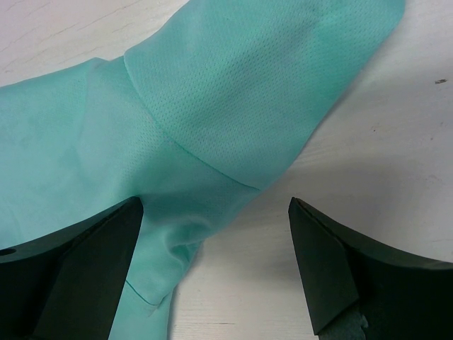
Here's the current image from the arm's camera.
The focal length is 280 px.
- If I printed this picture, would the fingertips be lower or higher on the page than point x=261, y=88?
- lower
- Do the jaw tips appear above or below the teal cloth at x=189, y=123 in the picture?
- below
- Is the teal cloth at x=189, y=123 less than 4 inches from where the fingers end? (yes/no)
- yes
